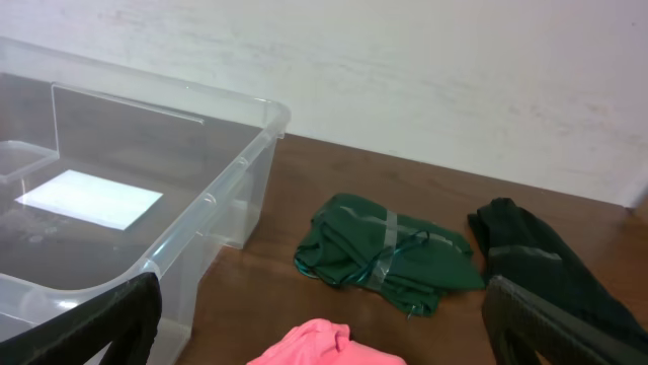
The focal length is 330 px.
Of pixel [204, 100] and pixel [451, 60], the one farther from the camera is pixel [451, 60].
The range offset of pixel [288, 137] beyond pixel [255, 126] is 10.3 inches.
From the lens, pixel [255, 61] is about 22.3 inches away.
